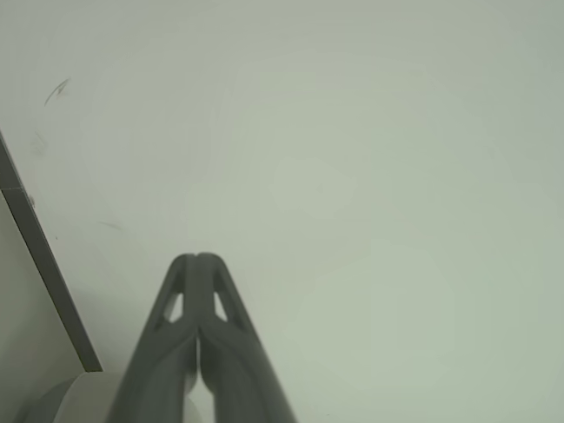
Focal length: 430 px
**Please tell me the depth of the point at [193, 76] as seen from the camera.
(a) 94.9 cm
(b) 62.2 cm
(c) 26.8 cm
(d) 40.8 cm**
b

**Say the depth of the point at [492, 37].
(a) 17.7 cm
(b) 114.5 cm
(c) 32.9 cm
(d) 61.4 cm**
d

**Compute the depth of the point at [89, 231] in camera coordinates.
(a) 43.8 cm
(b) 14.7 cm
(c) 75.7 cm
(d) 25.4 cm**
c

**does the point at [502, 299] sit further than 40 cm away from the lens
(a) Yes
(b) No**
a

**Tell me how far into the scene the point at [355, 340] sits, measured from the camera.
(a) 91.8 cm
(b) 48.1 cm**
a

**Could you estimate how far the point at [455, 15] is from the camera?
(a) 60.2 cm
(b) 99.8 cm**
a

